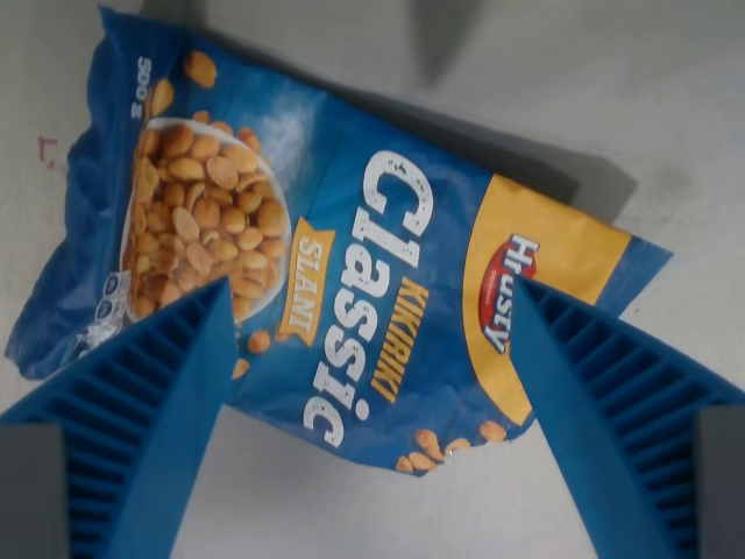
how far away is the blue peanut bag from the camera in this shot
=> Approximately 279 millimetres
